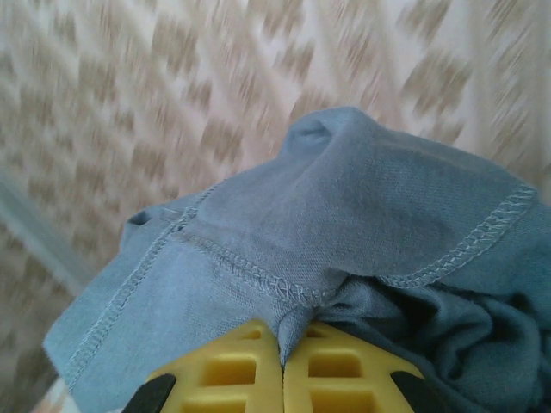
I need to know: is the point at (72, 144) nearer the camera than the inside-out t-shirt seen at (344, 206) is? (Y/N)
N
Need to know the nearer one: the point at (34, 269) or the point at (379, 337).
the point at (379, 337)
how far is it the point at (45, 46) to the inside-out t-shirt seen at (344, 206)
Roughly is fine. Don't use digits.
twenty-two inches
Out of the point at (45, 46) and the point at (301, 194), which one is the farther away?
the point at (45, 46)
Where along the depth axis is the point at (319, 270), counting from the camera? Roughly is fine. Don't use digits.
three inches
